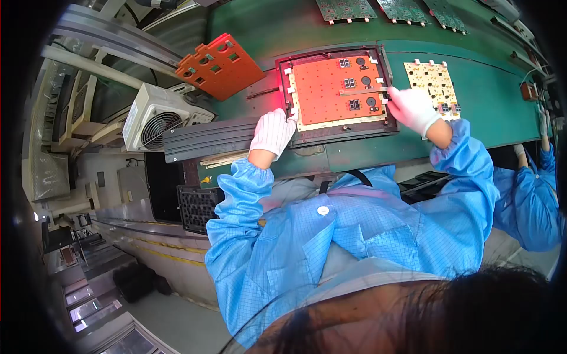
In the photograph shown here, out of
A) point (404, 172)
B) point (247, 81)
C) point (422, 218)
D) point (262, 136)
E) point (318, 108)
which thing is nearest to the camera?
point (422, 218)

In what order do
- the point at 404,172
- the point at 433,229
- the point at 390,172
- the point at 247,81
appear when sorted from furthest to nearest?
the point at 404,172, the point at 390,172, the point at 247,81, the point at 433,229

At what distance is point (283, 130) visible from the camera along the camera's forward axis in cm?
36.4

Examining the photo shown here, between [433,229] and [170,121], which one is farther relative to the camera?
[170,121]

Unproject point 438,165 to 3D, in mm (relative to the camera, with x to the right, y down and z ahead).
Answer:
(279, -12, 267)

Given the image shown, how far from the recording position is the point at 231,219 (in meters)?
0.327

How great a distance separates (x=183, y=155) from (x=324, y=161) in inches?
13.22

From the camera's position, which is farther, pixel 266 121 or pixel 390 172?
pixel 390 172

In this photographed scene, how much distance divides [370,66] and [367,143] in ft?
0.631

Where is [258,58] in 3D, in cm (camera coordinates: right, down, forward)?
(-10.4, -34.3, 46.9)

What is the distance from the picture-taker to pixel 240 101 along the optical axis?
495 mm

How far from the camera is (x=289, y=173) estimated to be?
0.470 metres

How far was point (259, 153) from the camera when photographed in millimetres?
348

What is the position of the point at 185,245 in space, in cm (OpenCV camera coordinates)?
(-129.9, 88.9, 178.1)

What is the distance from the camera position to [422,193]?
729 millimetres

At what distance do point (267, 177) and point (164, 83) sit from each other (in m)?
0.419

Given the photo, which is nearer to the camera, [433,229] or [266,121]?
[433,229]

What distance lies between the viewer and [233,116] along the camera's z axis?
0.497m

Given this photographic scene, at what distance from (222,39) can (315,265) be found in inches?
16.99

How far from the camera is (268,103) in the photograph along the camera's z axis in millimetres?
466

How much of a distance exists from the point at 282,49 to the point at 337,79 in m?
0.215

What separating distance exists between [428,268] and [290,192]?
1.524ft

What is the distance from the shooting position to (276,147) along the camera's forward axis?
0.352 metres
